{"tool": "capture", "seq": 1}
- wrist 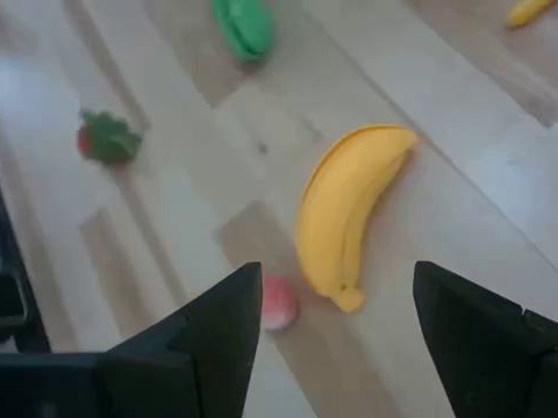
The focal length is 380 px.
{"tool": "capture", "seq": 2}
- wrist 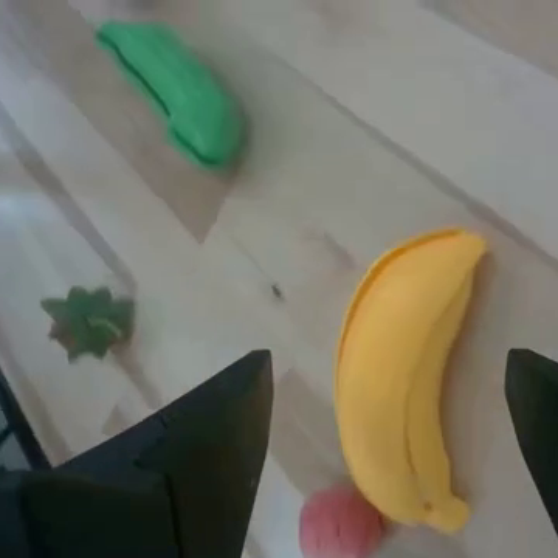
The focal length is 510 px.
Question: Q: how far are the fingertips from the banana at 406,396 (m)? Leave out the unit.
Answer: 0.046

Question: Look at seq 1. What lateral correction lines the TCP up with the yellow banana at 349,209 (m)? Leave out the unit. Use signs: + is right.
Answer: 0.011

